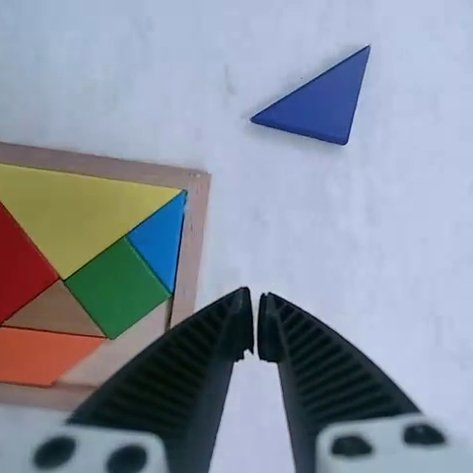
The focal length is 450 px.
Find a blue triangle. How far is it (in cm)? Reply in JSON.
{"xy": [319, 100], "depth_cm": 21.9}
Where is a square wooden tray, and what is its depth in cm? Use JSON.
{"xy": [197, 258], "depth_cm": 22.2}
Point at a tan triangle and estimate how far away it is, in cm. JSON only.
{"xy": [53, 311], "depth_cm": 21.8}
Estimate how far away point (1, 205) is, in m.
0.214
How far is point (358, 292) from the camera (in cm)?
22.7
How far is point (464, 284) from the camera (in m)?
0.229
